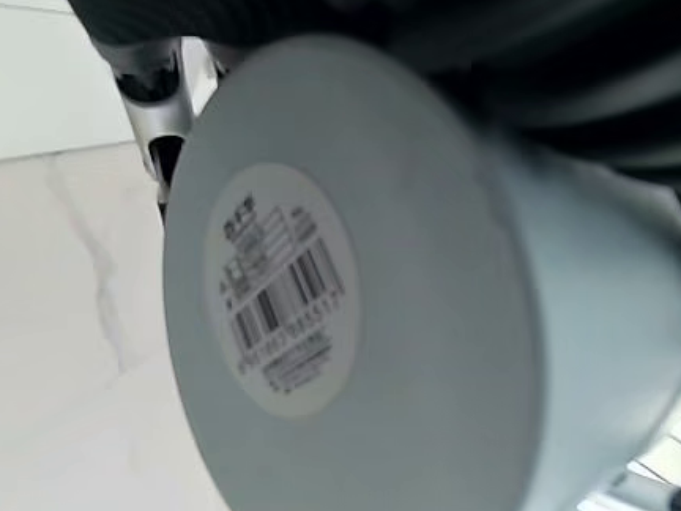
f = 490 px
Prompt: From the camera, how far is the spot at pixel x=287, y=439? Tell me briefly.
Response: Depth: 0.083 m.

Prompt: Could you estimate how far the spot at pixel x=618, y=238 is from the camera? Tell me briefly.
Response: Around 0.070 m.

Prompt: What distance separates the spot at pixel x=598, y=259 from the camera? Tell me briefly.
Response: It's roughly 0.066 m from the lens.

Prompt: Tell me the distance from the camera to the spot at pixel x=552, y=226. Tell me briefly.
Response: 0.061 m from the camera.

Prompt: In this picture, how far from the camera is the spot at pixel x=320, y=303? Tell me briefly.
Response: Approximately 0.074 m.

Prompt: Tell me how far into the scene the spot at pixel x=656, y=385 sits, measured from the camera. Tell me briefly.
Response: The camera is 0.077 m from the spot at pixel x=656, y=385.

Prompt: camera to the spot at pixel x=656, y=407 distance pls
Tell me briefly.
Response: Roughly 0.079 m from the viewpoint.

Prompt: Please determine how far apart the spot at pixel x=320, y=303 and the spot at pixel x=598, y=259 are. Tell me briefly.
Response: Around 0.039 m.

